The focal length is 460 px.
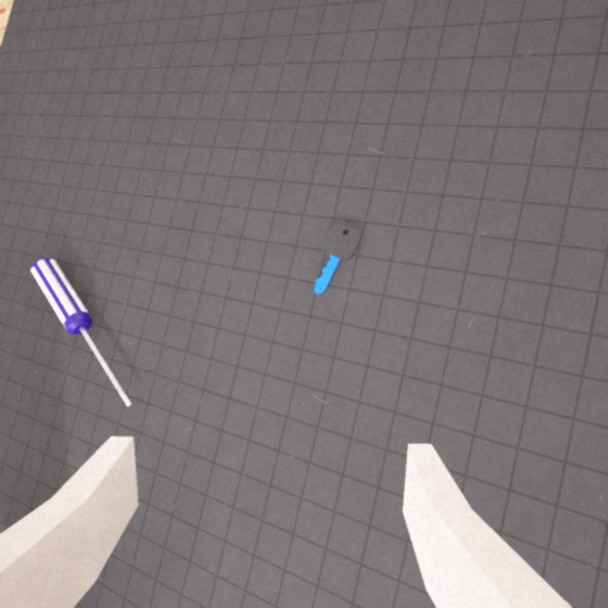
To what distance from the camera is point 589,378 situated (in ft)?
0.77

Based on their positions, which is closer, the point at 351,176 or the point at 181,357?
the point at 351,176

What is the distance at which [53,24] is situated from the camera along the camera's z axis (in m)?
0.45

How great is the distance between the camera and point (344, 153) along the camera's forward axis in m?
0.31

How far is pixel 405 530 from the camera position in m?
0.26

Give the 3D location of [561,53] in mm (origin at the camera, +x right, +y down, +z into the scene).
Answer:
(149, -144, 263)

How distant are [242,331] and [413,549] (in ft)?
0.56

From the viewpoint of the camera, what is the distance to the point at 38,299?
0.40 metres

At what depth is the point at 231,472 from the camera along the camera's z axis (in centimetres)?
30.5

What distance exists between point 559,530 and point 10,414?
0.42 meters

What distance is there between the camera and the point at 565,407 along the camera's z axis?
0.24 meters

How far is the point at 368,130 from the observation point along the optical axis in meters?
0.30

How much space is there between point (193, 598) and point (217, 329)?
0.18m

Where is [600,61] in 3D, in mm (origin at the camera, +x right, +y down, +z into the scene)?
(166, -135, 254)

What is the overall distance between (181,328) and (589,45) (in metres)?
0.31

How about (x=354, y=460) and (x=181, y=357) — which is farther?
(x=181, y=357)

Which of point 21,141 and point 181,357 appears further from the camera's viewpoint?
point 21,141
